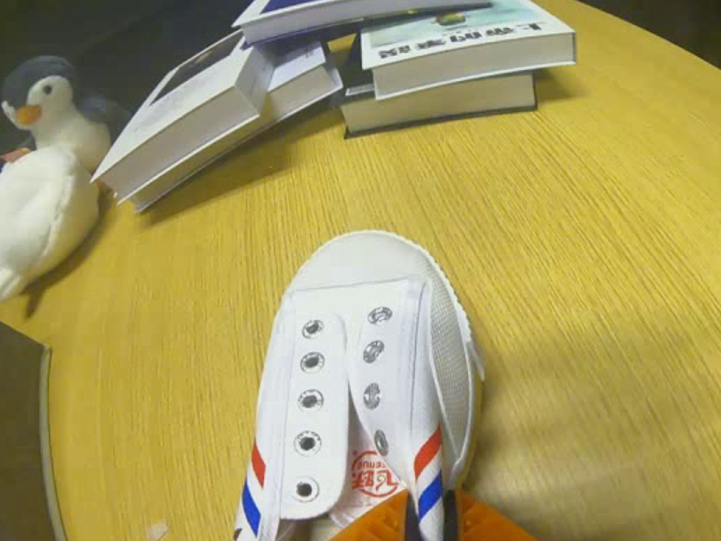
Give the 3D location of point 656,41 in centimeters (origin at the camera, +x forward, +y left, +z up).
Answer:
(37.2, -30.8, 31.0)

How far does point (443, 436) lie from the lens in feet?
0.448

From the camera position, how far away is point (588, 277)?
0.758 feet

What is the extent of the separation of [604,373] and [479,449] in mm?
75

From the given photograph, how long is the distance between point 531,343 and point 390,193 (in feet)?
0.537

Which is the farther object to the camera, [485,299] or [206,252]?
[206,252]

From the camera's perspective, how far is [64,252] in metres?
0.425

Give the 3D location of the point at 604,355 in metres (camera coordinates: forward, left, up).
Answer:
(0.201, -0.120, -0.047)

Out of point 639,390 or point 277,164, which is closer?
point 639,390

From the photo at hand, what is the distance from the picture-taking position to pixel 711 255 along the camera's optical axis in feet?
0.687

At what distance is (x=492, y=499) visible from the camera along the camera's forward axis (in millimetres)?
178

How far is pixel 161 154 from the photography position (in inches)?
13.88

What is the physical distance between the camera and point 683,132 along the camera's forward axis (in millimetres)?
274

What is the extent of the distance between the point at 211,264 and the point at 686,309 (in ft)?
1.064

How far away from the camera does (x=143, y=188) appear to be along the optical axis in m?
0.374

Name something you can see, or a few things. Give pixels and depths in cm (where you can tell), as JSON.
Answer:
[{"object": "books", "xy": [362, 56]}, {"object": "wooden table", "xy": [713, 259], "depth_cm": 20.7}]

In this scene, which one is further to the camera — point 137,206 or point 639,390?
point 137,206

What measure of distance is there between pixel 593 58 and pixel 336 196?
0.307 meters
